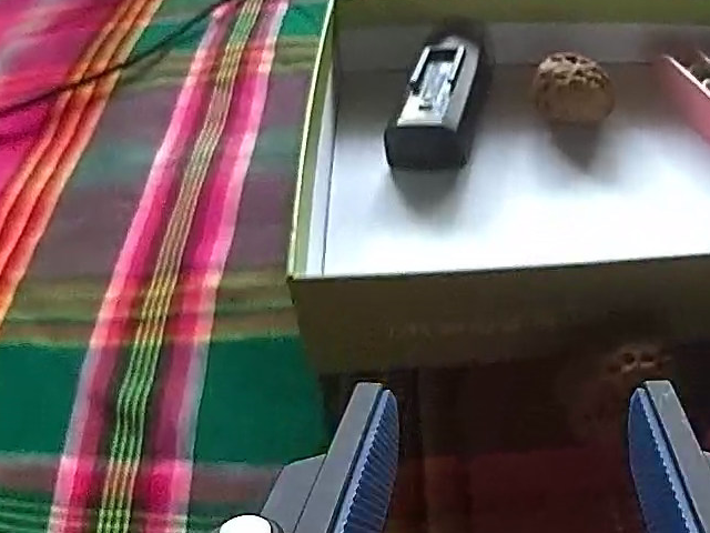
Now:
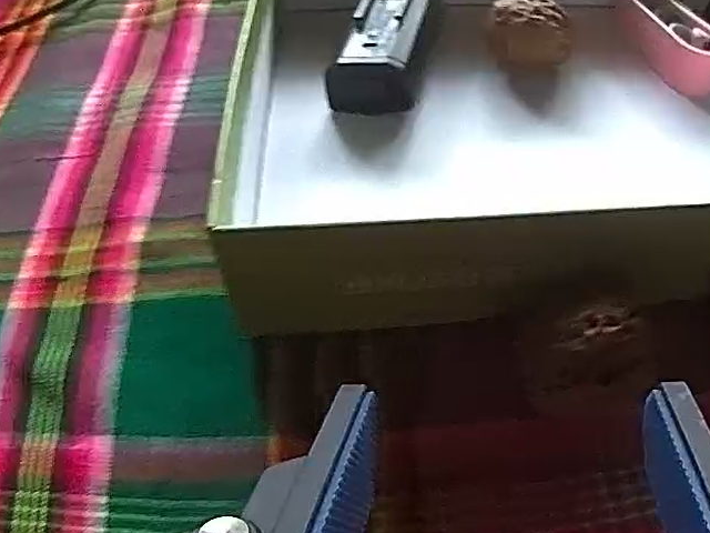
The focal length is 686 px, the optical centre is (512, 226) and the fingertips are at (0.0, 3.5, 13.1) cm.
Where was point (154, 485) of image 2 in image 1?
[230, 506]
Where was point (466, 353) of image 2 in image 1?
[515, 389]
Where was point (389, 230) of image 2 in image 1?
[448, 279]
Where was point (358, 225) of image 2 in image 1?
[419, 275]
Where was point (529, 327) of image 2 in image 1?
[571, 364]
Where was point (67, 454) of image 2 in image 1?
[148, 477]
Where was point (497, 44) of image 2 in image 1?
[543, 105]
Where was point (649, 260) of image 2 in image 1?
[684, 304]
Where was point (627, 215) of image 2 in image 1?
[664, 264]
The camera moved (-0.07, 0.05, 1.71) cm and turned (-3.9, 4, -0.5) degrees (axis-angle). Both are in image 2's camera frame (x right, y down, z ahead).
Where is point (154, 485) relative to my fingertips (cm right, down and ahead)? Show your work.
Match in image 1: (230, 506)
Lens distortion: too large to triangulate
Depth ≈ 12.2 cm
Right of the camera ≈ -7.5 cm
Down from the camera ≈ 5.4 cm
From the fingertips = (right, down, depth) - fingertips = (-7.5, 5.4, 12.2) - (0.0, 3.5, 13.1) = (-7.5, 1.9, -0.9) cm
Between the fingers? no
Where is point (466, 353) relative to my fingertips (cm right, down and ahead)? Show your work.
Match in image 1: (515, 389)
Lens distortion: too large to triangulate
Depth ≈ 15.4 cm
Right of the camera = (x - centre x) * depth / focal length = (466 - 512) * 15.4 / 686 = -1.0 cm
Down from the camera = (y - centre y) * depth / focal length = (353 - 226) * 15.4 / 686 = 2.9 cm
From the fingertips = (right, down, depth) - fingertips = (-1.0, 2.9, 15.4) - (0.0, 3.5, 13.1) = (-1.0, -0.6, 2.3) cm
Between the fingers? no
